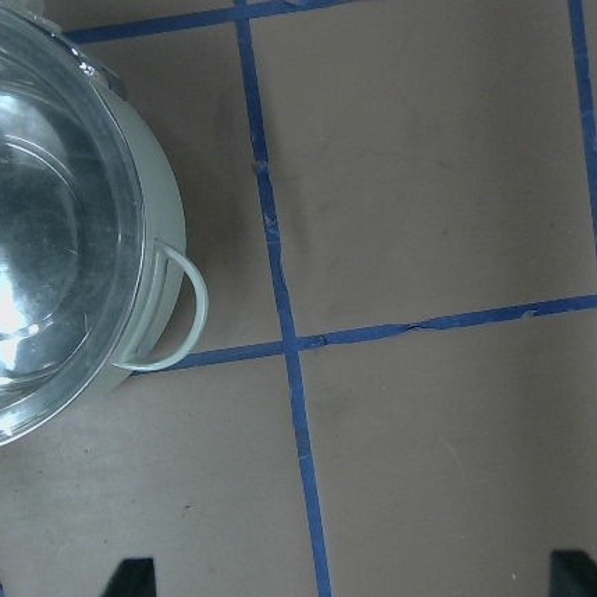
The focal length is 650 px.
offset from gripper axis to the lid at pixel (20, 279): left: 7.7 in / up: 2.5 in
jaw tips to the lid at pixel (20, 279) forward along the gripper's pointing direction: 10.7 in
